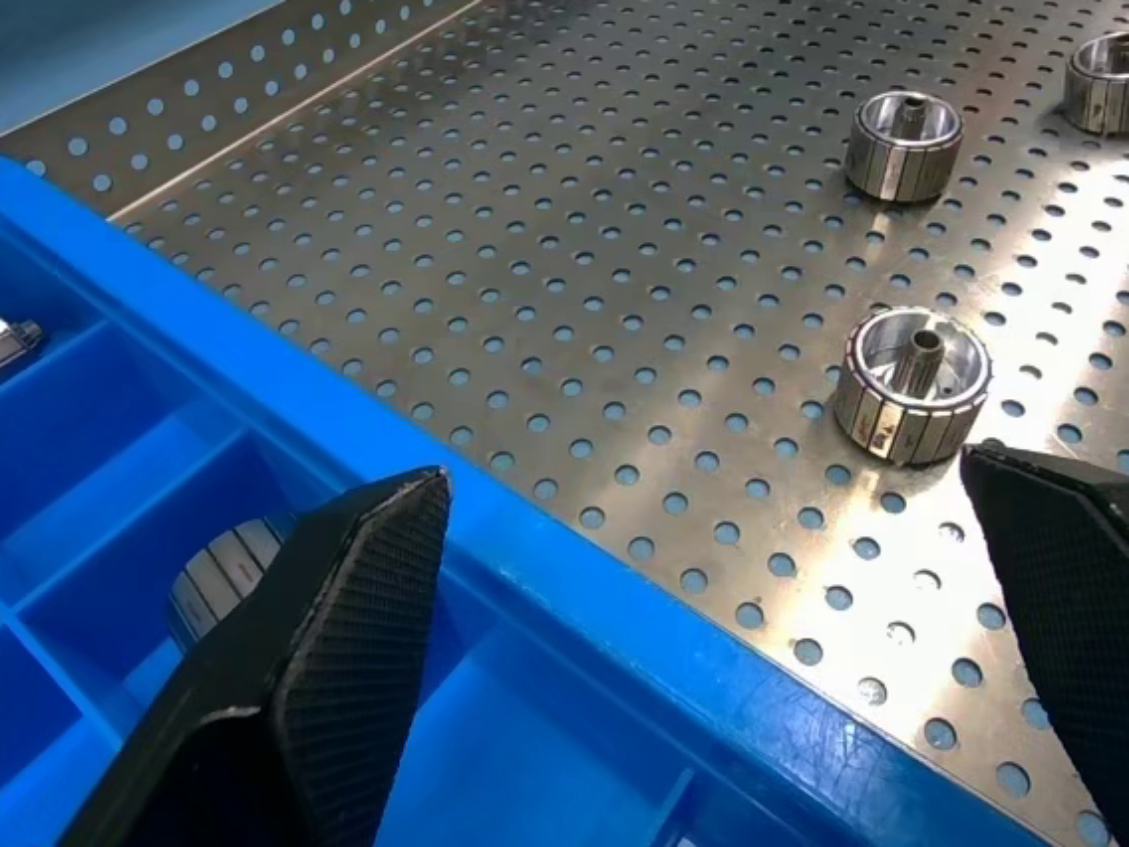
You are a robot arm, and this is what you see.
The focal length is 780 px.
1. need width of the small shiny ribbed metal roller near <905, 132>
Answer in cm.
About 3.8 cm, judging by the image.
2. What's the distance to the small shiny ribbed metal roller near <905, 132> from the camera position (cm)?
29.6 cm, roughly.
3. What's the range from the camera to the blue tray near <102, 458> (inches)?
8.3 in.
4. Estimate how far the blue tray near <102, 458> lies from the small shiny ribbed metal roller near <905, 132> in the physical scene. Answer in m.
0.287 m or so.
